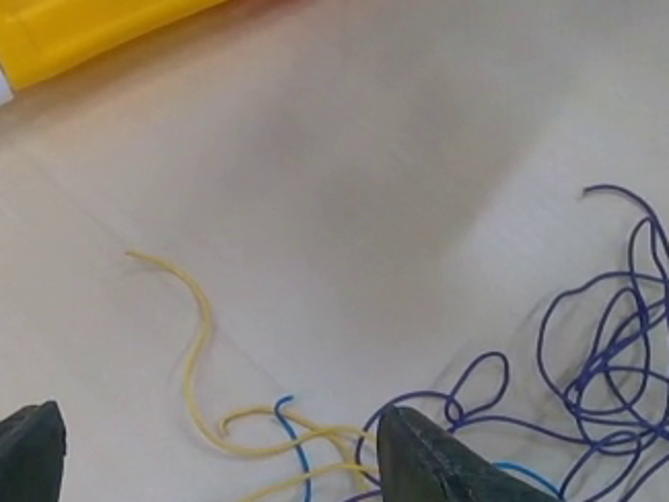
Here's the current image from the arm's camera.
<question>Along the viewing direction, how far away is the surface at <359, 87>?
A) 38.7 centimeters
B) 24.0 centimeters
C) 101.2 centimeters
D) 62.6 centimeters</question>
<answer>A</answer>
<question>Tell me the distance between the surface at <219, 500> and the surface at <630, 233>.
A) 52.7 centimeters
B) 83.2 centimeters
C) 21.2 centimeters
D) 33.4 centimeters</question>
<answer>C</answer>
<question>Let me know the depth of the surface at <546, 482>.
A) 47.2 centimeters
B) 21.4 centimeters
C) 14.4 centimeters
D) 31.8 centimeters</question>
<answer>D</answer>
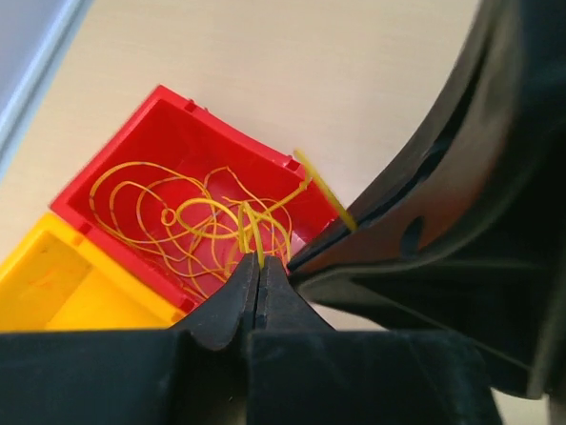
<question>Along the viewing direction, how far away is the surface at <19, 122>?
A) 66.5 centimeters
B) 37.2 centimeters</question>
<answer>B</answer>
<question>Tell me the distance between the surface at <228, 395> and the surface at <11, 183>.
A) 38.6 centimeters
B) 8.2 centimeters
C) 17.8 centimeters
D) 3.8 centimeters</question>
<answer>A</answer>
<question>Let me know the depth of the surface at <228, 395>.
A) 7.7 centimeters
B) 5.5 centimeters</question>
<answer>B</answer>
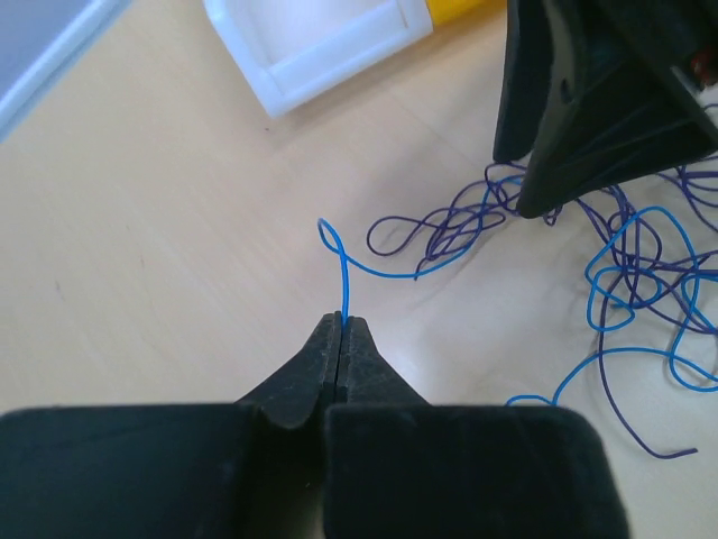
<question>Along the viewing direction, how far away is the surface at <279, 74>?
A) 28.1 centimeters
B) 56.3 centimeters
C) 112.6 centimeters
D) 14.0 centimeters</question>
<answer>A</answer>
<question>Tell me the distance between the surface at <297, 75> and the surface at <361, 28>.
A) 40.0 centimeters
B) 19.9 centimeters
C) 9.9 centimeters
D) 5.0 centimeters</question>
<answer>D</answer>
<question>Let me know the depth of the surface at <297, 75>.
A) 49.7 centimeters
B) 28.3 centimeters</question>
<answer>B</answer>
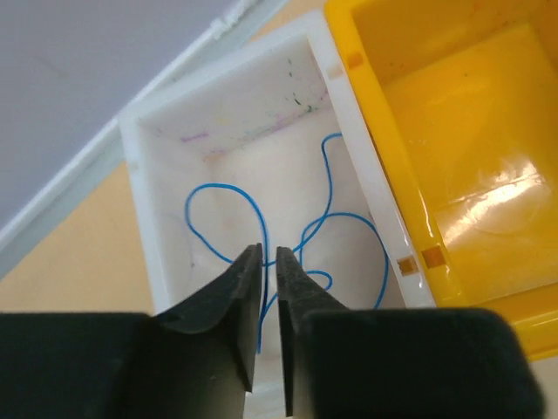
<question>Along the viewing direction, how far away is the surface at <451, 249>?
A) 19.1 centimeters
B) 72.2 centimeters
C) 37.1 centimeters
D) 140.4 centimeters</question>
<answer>A</answer>
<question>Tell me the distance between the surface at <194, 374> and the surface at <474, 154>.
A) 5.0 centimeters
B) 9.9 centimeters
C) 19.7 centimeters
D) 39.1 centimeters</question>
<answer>C</answer>
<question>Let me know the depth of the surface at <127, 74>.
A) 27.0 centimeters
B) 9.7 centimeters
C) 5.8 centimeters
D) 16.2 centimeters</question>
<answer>A</answer>
